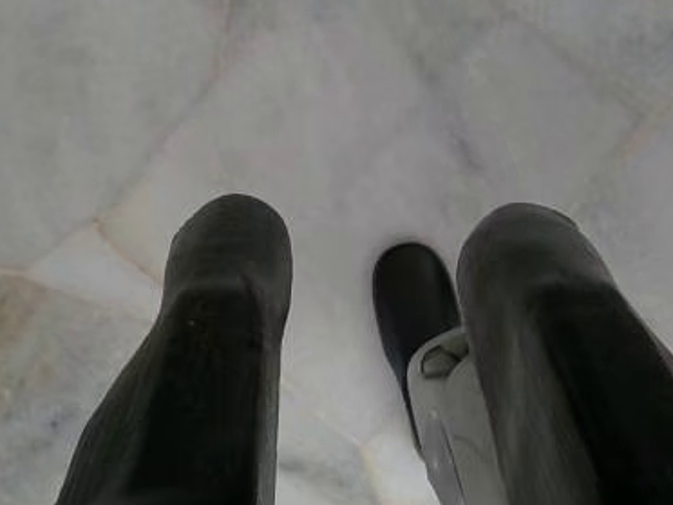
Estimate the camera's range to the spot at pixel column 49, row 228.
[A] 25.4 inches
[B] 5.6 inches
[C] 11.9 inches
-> [A] 25.4 inches
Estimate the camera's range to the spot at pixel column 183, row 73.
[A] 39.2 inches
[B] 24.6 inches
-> [B] 24.6 inches
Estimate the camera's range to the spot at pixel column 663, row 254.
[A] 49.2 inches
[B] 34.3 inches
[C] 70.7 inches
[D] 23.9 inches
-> [D] 23.9 inches
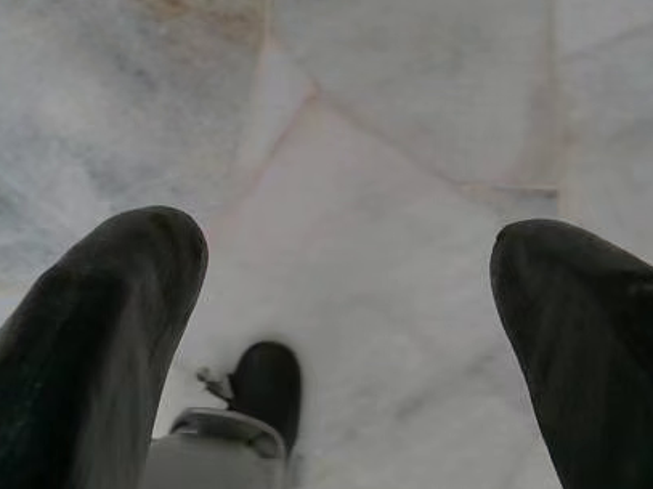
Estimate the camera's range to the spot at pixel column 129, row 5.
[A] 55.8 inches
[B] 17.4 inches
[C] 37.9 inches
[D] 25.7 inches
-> [D] 25.7 inches
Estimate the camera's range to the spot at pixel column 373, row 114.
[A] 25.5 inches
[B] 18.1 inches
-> [A] 25.5 inches
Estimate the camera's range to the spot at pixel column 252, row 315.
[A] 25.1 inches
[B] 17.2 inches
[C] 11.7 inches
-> [A] 25.1 inches
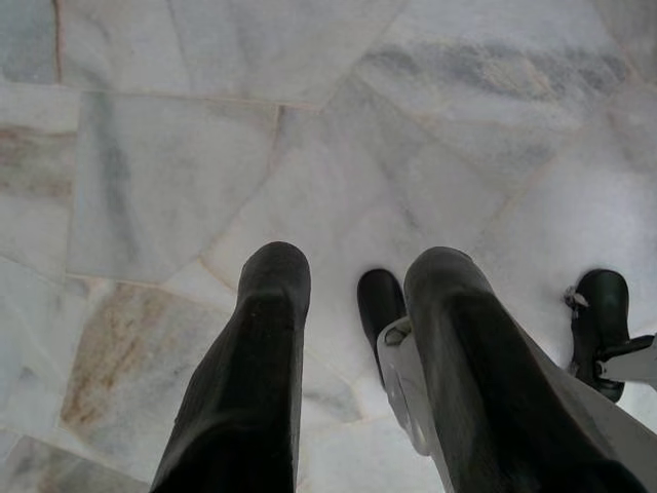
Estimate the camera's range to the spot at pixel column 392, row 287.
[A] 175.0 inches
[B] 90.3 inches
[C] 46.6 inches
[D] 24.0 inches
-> [D] 24.0 inches
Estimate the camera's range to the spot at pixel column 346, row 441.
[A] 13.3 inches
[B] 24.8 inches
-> [B] 24.8 inches
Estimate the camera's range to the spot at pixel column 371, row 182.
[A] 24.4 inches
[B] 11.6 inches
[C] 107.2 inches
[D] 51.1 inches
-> [A] 24.4 inches
